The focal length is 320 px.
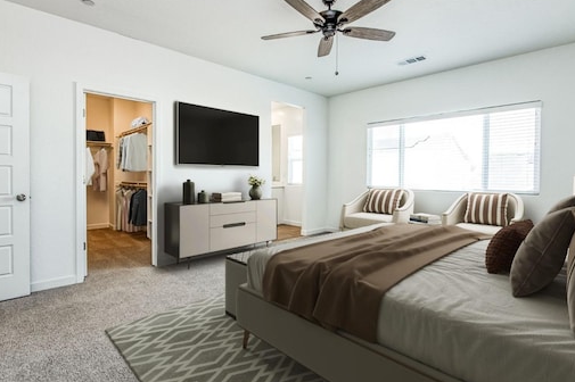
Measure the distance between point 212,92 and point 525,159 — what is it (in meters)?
4.21

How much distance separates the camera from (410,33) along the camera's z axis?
3436mm

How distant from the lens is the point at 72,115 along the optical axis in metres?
3.19

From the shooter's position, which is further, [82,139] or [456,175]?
[456,175]

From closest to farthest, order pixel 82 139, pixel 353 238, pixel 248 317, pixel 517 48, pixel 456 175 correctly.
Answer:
pixel 248 317, pixel 353 238, pixel 82 139, pixel 517 48, pixel 456 175

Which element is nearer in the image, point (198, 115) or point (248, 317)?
point (248, 317)

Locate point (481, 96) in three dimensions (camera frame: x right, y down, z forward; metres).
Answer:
(2.64, -1.31, 4.44)

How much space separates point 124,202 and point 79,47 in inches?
124

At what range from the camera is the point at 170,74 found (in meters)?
3.93

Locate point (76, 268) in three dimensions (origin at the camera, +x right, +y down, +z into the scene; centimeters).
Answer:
(-217, 80, 327)

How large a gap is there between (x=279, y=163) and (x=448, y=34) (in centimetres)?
443

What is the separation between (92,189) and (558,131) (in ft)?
24.7

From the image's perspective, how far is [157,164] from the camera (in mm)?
3877

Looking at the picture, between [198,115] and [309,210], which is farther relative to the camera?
[309,210]

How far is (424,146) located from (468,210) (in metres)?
1.26

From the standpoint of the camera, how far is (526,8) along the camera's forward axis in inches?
116

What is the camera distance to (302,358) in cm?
172

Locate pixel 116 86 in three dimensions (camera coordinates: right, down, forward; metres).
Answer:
(-1.90, -1.16, 3.47)

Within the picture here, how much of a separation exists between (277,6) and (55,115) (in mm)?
2404

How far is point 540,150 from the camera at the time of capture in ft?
13.4

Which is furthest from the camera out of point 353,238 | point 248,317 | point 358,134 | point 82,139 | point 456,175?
point 358,134

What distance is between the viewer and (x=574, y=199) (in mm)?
1987

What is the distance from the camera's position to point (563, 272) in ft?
5.71
